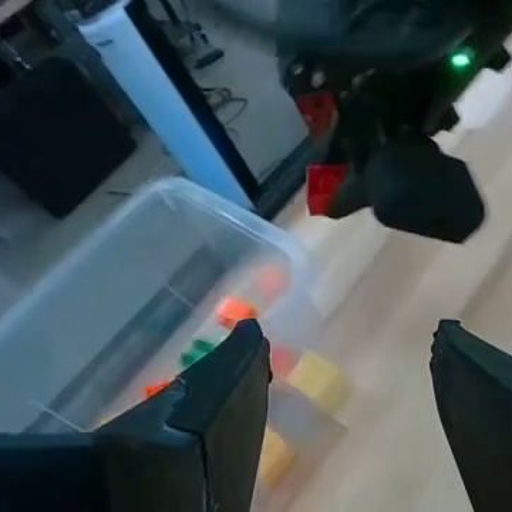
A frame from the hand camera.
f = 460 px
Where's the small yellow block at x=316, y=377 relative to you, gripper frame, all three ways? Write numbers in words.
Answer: One centimetre left / fourteen centimetres down / nineteen centimetres forward.
